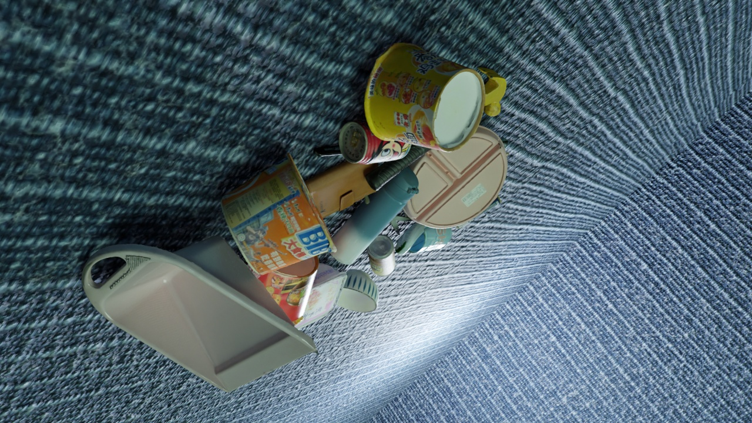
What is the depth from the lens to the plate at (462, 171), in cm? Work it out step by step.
Edges: (410, 167), (507, 167)
Physical span across the view ≈ 18.5 cm
Span in the image = 507 - 410 = 97 px
Focal length ≈ 540 px
Depth = focal length × physical span / span in the image = 540 × 18.5 / 97 = 103.0 cm
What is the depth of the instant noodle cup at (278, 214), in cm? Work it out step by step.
Edges: (256, 175), (298, 262)
Physical span across the view ≈ 13.3 cm
Span in the image = √((298 - 256)² + (262 - 175)²) = 97 px
Depth = focal length × physical span / span in the image = 540 × 13.3 / 97 = 74.0 cm
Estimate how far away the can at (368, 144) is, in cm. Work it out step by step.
Edges: (341, 127), (404, 156)
Physical span across the view ≈ 10.3 cm
Span in the image = √((404 - 341)² + (156 - 127)²) = 69 px
Depth = focal length × physical span / span in the image = 540 × 10.3 / 69 = 80.6 cm
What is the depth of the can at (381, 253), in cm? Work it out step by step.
Edges: (381, 235), (381, 276)
Physical span across the view ≈ 9.1 cm
Span in the image = 276 - 235 = 41 px
Depth = focal length × physical span / span in the image = 540 × 9.1 / 41 = 119.9 cm
